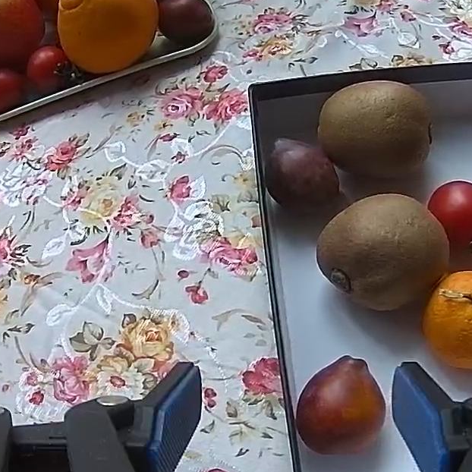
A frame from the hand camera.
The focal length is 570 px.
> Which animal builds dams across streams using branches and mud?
The beaver
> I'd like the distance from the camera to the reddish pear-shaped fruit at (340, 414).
213 mm or so.
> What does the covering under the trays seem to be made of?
It seems to be made of fabric or a cloth-like plastic.
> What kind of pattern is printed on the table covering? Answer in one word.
Floral
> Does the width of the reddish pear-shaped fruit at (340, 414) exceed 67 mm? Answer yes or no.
No.
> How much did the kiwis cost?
Can't tell from the photo
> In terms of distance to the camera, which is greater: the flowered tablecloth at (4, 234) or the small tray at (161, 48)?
The more distant is the small tray.
